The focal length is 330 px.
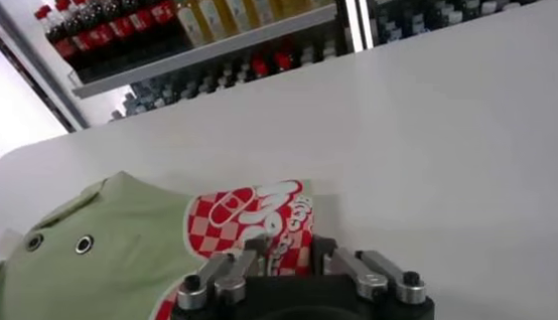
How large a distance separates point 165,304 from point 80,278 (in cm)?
9.1

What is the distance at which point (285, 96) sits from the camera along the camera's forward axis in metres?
0.41

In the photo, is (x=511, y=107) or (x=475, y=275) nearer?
(x=475, y=275)

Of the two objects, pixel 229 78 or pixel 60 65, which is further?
pixel 60 65

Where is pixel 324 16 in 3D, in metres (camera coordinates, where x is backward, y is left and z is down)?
(-0.901, -0.122, -0.381)

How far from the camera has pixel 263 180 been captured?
308 millimetres

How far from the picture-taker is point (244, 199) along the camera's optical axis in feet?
0.88

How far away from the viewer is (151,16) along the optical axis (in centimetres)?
97.5

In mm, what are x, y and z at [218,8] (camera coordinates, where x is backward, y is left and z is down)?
(-942, 169, -419)

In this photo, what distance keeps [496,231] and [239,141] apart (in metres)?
0.26

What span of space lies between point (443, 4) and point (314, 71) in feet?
2.53

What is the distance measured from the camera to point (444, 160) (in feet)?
0.83

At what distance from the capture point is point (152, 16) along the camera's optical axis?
975 mm

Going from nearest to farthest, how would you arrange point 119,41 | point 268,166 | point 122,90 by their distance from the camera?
point 268,166 < point 119,41 < point 122,90

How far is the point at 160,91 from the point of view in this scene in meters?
1.26

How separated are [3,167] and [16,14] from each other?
1.52m

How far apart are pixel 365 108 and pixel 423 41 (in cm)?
14.1

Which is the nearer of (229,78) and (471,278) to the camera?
(471,278)

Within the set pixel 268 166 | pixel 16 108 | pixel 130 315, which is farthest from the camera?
pixel 16 108

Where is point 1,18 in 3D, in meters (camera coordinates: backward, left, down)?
(-1.641, 1.335, -0.679)

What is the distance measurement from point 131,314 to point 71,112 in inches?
81.24

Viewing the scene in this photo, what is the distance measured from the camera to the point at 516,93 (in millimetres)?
285

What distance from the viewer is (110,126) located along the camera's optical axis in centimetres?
53.1
